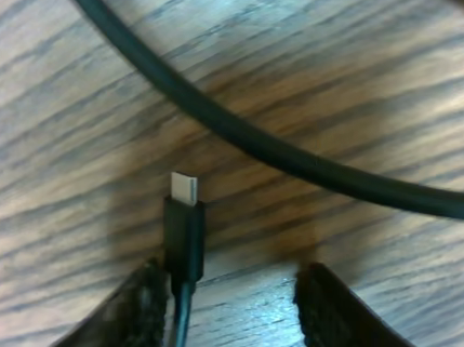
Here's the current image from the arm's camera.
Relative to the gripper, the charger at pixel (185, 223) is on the left.
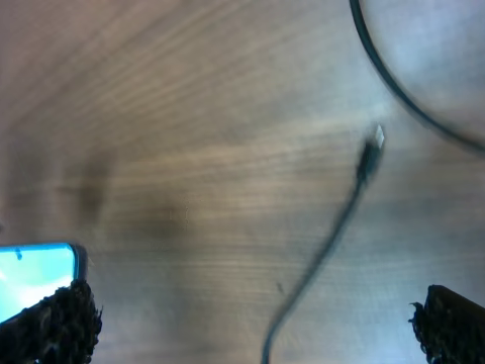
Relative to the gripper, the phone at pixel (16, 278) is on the left.
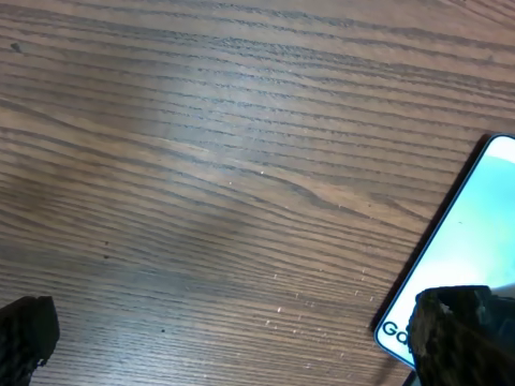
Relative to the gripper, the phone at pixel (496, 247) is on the right.
